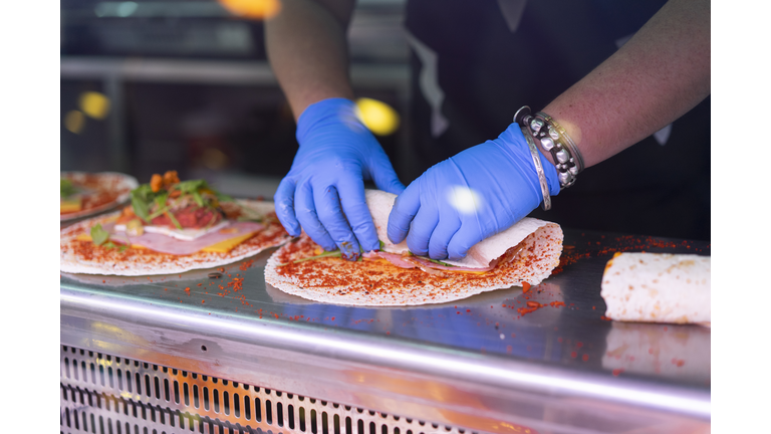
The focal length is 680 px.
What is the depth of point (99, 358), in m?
0.576
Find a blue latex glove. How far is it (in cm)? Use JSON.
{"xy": [469, 198], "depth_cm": 59.5}
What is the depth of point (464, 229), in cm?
59.9
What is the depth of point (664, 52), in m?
0.573
